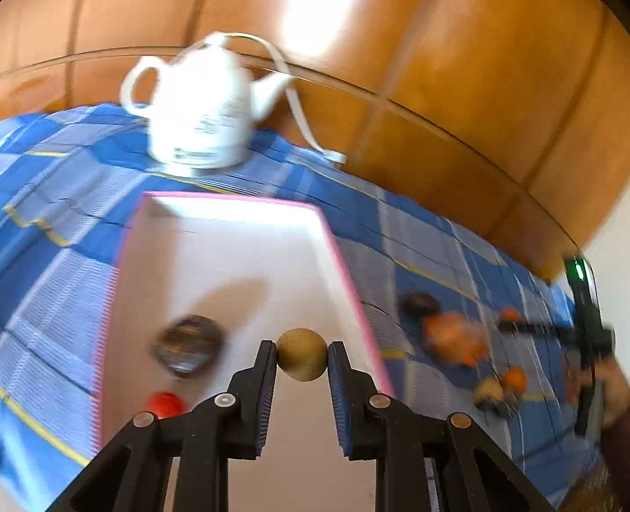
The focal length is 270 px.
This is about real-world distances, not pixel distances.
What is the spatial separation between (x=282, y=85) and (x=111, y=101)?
1.517 ft

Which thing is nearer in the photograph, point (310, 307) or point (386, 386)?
point (386, 386)

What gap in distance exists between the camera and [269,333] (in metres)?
0.201

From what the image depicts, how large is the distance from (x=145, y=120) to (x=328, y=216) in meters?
0.416

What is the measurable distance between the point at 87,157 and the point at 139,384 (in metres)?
0.339

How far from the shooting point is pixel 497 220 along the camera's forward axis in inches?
21.42

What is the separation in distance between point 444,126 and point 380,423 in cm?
52.9

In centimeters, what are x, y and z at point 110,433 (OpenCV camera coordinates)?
(-11.8, 10.0, 9.6)

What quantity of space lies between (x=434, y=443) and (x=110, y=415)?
0.168 m

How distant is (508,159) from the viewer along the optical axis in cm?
44.6

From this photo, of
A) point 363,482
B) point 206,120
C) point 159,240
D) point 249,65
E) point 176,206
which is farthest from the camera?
point 249,65

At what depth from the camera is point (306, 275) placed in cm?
25.9

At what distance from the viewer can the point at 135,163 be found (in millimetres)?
307

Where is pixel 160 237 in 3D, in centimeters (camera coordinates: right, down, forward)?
(-14.7, -2.1, 22.9)

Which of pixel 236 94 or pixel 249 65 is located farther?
pixel 249 65

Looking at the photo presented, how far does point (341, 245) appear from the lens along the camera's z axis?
1.044 ft

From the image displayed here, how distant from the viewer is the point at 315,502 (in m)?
0.117

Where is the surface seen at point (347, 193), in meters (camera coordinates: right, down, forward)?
(0.053, -0.102, 0.431)

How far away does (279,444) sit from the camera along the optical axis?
0.142 metres

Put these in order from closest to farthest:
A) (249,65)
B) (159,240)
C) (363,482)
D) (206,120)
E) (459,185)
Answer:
(363,482) → (159,240) → (206,120) → (249,65) → (459,185)

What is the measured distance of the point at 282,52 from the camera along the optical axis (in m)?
0.379

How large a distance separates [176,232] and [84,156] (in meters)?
0.230

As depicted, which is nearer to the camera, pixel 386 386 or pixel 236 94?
pixel 386 386
